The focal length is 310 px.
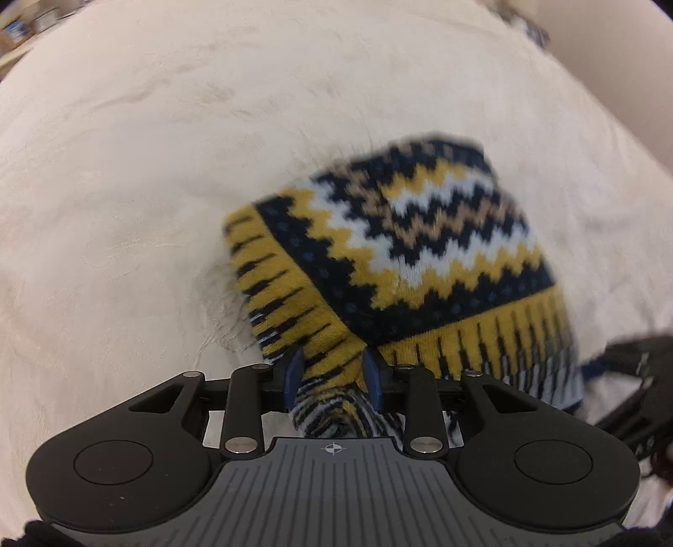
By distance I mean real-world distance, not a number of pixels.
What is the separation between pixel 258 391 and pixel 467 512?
2.60 inches

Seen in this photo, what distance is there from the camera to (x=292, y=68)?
0.32 meters

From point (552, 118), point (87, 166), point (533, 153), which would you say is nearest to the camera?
point (87, 166)

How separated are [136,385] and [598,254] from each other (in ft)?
1.64

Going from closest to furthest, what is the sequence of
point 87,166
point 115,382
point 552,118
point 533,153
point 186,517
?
point 186,517
point 115,382
point 87,166
point 533,153
point 552,118

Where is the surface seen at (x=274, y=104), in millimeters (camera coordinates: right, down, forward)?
(-61, -185, 281)

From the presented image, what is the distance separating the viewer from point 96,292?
0.540 feet

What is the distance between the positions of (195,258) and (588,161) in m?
0.67

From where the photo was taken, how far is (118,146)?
0.722ft

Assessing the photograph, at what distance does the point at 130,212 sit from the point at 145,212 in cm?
1.4

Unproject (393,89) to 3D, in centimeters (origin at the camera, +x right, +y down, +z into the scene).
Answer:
(7.8, -25.0, 34.4)

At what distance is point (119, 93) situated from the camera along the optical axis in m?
0.25

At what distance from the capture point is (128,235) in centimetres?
18.8

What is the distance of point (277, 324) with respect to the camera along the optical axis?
16.9cm

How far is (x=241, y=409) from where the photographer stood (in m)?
0.07

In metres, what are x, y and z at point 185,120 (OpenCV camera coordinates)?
(-0.144, -0.158, 0.249)

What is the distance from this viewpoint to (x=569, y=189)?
348 millimetres

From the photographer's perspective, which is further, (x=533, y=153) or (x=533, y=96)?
(x=533, y=96)

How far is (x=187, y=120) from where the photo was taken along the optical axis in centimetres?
24.9

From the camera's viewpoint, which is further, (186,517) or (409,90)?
(409,90)

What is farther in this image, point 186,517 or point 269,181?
point 269,181

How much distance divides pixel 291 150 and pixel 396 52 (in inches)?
13.43

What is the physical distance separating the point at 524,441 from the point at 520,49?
1.20 meters
